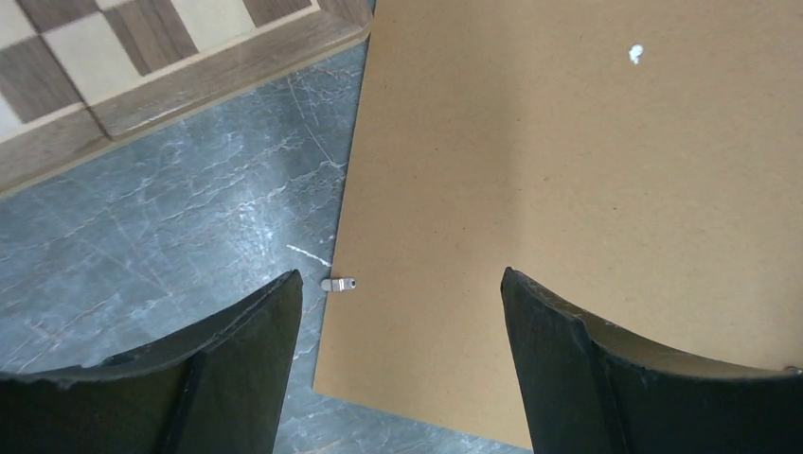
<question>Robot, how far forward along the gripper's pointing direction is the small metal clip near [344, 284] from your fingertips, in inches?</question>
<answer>2.4 inches</answer>
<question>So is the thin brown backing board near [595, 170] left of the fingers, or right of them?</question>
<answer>right</answer>
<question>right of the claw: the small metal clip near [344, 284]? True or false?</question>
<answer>false</answer>
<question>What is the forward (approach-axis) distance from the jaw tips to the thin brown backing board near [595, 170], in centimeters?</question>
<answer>9.0 centimeters</answer>
